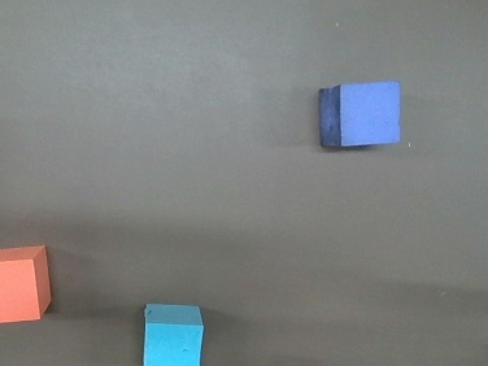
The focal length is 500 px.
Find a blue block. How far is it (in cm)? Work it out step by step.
Pixel: (174, 327)
Endpoints: (145, 341), (202, 342)
Size in pixels = sqrt((202 - 145)^2 + (342 - 341)^2) = 57 px
Real size: about 5.8 cm
Distance from the camera = focal length * real size / size in pixels = 500 * 5.8 / 57 = 50.9 cm
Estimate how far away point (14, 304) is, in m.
0.492
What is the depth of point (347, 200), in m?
0.556
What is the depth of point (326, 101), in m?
0.514
